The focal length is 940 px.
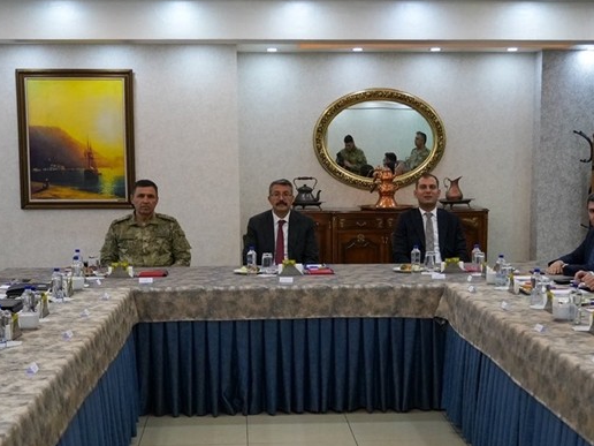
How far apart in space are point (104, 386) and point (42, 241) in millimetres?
4594

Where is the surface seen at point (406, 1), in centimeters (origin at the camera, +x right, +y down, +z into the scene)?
(84, -166, 714)

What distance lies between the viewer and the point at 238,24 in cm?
723

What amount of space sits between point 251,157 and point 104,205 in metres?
1.80

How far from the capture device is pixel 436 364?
211 inches

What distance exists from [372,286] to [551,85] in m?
4.52

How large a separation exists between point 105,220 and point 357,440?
434cm

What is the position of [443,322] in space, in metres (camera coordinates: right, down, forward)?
(0.84, 0.57, 5.31)

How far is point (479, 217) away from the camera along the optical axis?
367 inches

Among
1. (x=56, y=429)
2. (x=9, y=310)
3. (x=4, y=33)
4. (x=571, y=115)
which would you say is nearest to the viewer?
(x=56, y=429)

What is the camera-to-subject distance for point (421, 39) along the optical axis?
725 centimetres

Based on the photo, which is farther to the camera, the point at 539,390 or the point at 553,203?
the point at 553,203

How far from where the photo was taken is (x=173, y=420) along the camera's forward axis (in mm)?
5283

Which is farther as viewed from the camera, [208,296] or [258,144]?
[258,144]

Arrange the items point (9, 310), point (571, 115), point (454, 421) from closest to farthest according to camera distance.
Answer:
point (9, 310) → point (454, 421) → point (571, 115)

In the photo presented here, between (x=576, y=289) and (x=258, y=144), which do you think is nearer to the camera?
(x=576, y=289)

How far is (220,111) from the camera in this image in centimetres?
825

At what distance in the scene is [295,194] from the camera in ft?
31.4

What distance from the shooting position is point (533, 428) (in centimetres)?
369

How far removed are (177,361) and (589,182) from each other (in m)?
5.15

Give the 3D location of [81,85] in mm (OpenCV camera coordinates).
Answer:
(-1854, -1173, 8276)

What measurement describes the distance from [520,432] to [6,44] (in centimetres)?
614

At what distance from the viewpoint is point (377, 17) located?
7.17 meters
